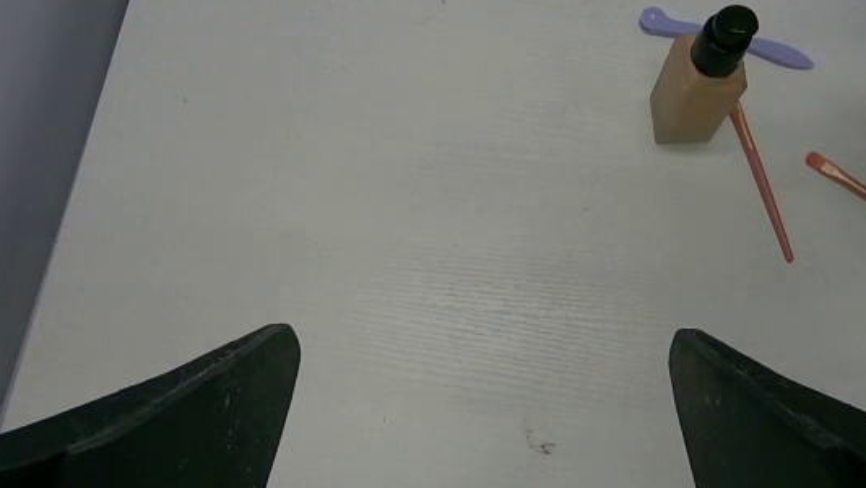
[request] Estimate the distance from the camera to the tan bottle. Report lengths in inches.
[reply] 12
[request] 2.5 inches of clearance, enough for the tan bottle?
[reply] yes
